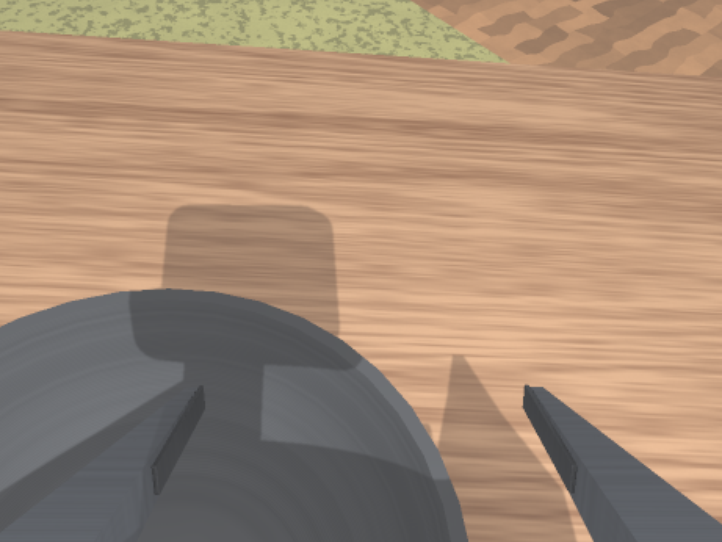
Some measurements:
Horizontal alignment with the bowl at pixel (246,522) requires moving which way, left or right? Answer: Left.
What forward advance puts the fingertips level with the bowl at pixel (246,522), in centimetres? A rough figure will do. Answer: 1cm.
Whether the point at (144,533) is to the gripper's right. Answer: No.
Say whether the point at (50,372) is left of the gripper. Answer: Yes.
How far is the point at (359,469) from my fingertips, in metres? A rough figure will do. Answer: 0.02m.
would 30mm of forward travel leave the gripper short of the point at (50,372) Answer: No.
